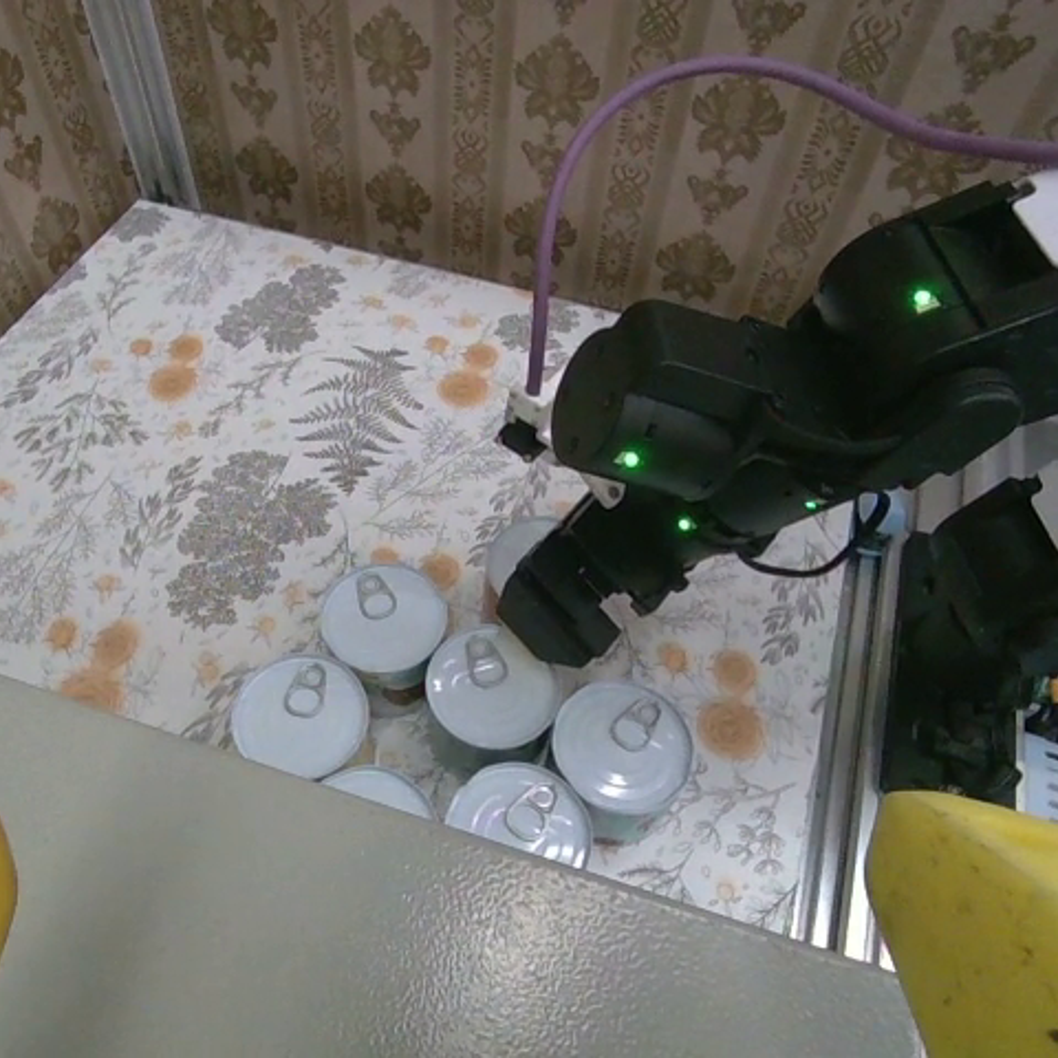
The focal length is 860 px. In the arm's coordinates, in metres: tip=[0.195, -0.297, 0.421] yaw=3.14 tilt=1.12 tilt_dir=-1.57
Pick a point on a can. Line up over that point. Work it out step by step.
Can: pixel (519, 805)
Spot straight below the gripper: (445, 956)
Gap right in the image ≈ 0.037 m
Gap up in the image ≈ 0.130 m
Image right, in the arm's axes = (cos(yaw), sin(yaw)) = (cos(3.14), sin(3.14)) = (-1.000, 0.002)
Image up, in the arm's axes = (-sin(yaw), cos(yaw)) = (-0.002, -1.000)
Move = gap right · image right + gap up · image up = 0.037 · (-1.000, 0.002) + 0.130 · (-0.002, -1.000) = (-0.037, -0.130) m
Goal = tip + move = (0.195, -0.297) + (-0.037, -0.130) = (0.158, -0.427) m
Length of the move = √((-0.037)² + (-0.130)²) = 0.135 m
Lined up already (within 0.02 m)? 0.135 ≥ 0.02, so no
